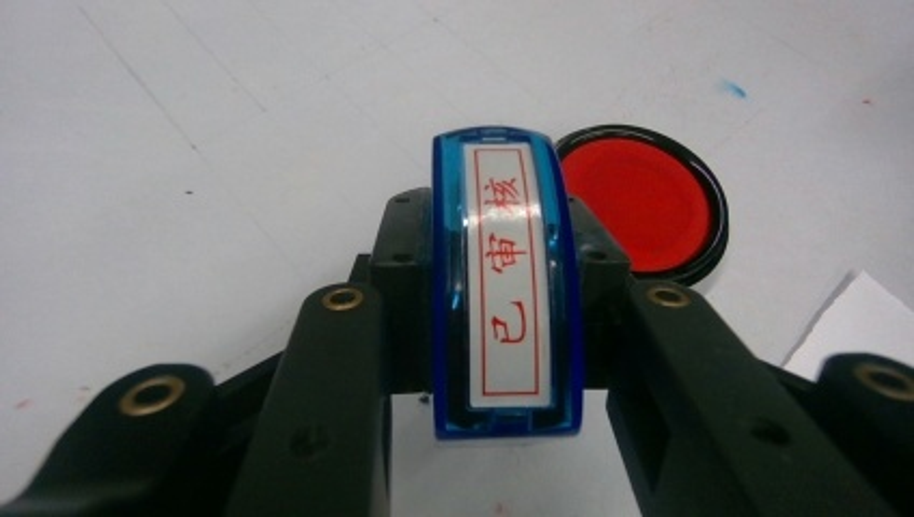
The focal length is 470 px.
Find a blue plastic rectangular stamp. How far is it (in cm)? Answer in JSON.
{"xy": [505, 304], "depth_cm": 8.1}
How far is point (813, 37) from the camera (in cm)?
22.5
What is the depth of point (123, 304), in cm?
14.8
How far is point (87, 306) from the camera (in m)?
0.15
